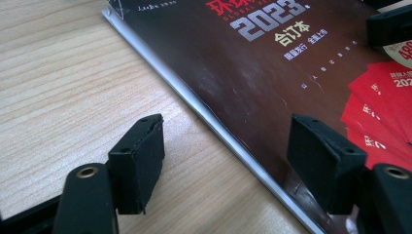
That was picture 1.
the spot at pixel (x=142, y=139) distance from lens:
72 millimeters
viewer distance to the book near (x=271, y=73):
137 millimeters
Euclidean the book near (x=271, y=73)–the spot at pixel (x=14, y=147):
144 millimeters
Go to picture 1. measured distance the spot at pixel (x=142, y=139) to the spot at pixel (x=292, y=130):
62 millimeters
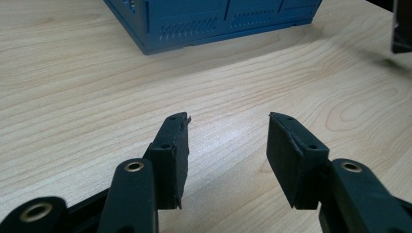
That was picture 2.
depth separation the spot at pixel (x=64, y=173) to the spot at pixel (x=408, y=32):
106 millimeters
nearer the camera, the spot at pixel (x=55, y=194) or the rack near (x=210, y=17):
the spot at pixel (x=55, y=194)
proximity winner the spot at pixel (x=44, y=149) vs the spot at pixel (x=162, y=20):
the spot at pixel (x=44, y=149)
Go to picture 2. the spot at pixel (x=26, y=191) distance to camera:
105 millimeters
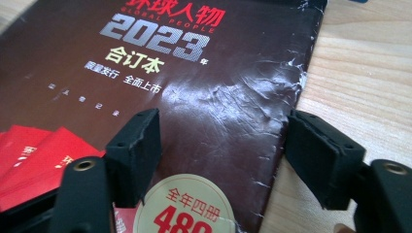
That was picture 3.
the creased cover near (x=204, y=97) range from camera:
120 millimeters
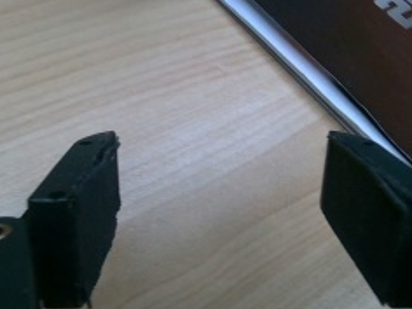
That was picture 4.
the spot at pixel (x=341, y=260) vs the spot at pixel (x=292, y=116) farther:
the spot at pixel (x=292, y=116)
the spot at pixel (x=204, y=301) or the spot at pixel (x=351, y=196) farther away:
the spot at pixel (x=204, y=301)
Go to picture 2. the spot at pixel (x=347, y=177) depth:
61 millimeters
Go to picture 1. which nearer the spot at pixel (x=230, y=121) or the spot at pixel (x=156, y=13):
the spot at pixel (x=230, y=121)
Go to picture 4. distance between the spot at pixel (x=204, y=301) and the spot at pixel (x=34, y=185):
64 millimeters
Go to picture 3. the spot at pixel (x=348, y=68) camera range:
126 millimeters
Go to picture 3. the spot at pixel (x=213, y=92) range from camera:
121 millimeters
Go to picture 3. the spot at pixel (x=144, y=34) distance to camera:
146 millimeters
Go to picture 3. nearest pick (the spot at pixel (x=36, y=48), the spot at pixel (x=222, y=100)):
the spot at pixel (x=222, y=100)
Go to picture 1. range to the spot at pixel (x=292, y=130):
91 millimeters
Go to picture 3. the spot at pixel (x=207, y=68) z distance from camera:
129 millimeters
